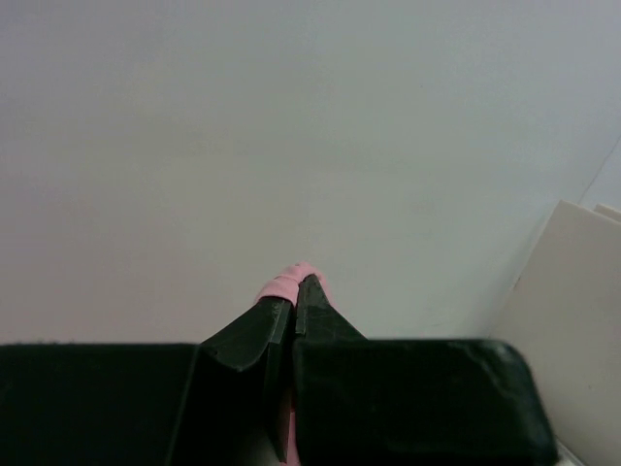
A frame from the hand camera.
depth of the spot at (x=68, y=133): 42cm
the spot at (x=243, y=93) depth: 49cm
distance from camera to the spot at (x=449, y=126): 68cm
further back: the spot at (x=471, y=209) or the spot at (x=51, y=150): The spot at (x=471, y=209)
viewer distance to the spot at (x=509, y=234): 95cm
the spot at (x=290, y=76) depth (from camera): 51cm
